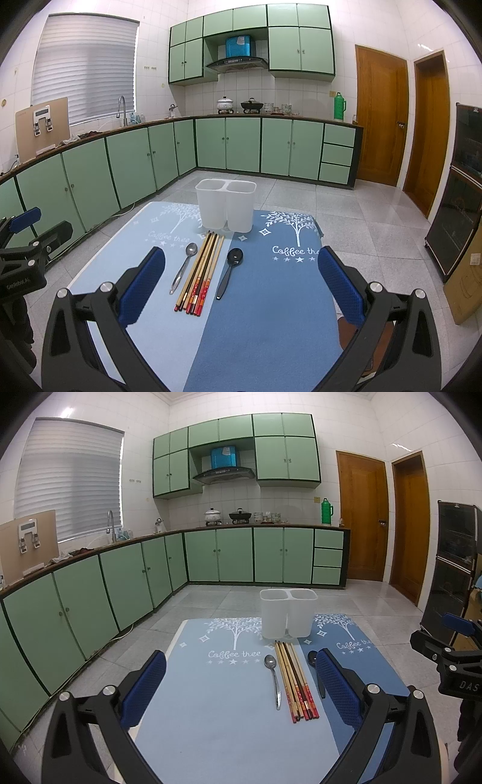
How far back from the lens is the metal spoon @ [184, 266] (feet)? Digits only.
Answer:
1.2
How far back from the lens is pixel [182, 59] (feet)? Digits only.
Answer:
6.7
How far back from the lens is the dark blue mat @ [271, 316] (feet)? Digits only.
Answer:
0.9
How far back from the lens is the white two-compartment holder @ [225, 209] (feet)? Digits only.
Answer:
1.6
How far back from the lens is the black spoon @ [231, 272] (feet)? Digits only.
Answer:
1.2
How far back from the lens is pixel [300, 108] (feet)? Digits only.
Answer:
7.5
